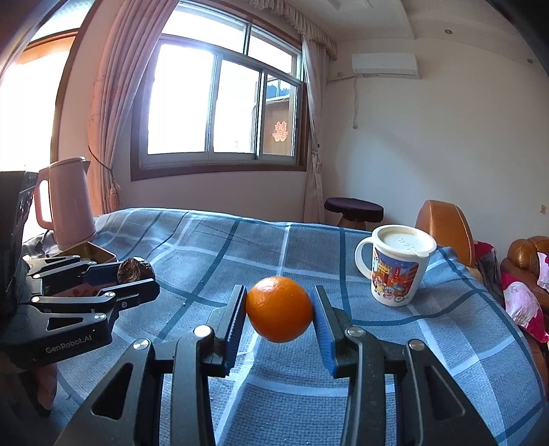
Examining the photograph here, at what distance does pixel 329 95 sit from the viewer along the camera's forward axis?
2.138 metres

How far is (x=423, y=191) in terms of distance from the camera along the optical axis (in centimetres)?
178.2

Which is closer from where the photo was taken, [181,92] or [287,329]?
[287,329]

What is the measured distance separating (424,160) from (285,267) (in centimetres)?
219.4

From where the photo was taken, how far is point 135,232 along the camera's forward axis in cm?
40.9

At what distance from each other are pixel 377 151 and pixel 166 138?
206.1cm

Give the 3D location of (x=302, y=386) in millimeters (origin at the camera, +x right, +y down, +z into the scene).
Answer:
(22, 134, 152)

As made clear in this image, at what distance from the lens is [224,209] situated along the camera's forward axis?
1636mm

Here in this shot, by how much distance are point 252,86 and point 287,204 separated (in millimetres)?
1277

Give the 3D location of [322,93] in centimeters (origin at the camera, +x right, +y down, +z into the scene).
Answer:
(52.8, -166.6, 201.4)

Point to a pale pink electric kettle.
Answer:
(65,202)

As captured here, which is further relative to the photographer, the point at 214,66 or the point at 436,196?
the point at 436,196

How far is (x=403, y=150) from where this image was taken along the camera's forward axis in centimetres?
181.4

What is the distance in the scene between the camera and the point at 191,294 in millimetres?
272

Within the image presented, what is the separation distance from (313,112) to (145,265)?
2345 millimetres

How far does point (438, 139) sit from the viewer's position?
4.956 ft

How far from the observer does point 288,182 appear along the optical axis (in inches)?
85.01

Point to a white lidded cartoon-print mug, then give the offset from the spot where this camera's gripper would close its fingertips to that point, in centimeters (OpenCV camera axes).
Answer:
(395, 268), offset (15.0, 0.4, 10.8)

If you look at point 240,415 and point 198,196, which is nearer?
point 240,415
